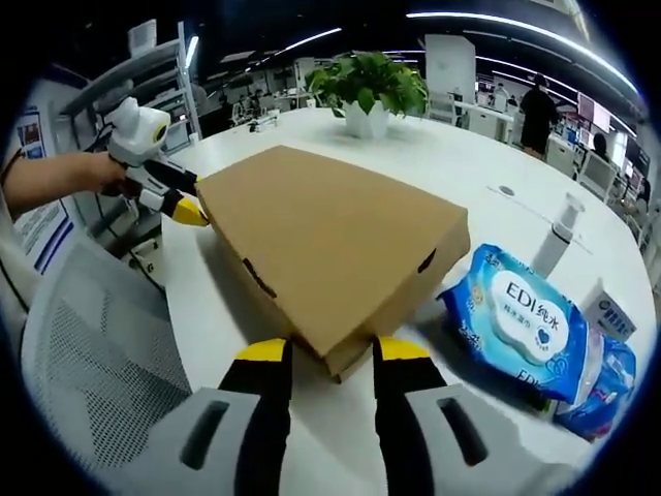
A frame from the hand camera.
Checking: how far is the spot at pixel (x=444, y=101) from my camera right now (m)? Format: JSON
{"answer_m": 2.298}

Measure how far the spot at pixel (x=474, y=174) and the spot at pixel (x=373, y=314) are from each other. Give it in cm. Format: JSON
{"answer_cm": 48.0}

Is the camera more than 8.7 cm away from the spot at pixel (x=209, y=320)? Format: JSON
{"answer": true}

